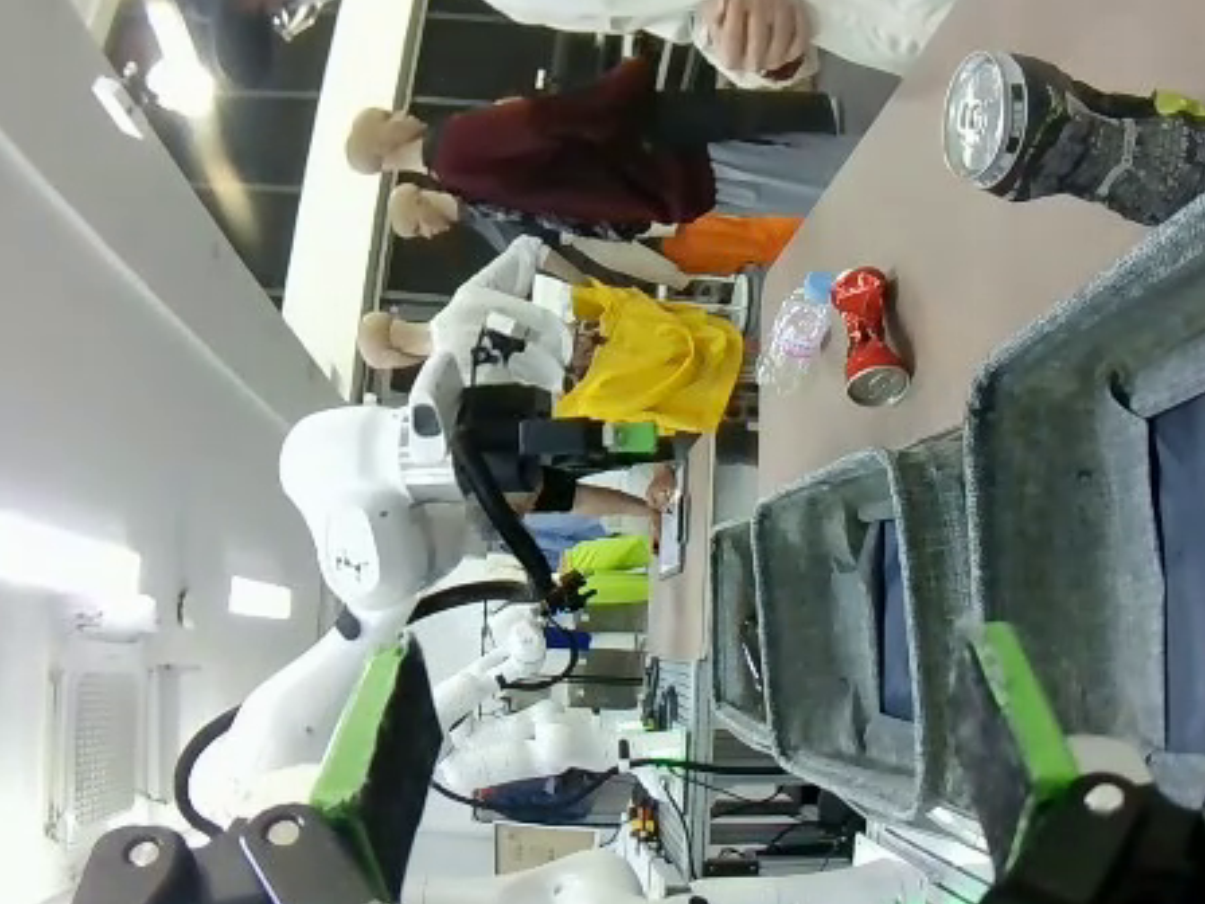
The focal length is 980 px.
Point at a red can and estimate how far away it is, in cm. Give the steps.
Position in the image: (875, 378)
Edges: (858, 267), (883, 405)
Size in the image = √((883 - 858)² + (405 - 267)²) = 140 px
Real size ≈ 12.1 cm
Distance from the camera = focal length · real size / size in the image = 980 · 12.1 / 140 = 84.7 cm
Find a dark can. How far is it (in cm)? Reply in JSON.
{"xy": [1031, 135], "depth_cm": 35.4}
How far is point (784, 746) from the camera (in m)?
0.756
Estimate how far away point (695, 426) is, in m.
2.953
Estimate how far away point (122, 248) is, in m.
2.821
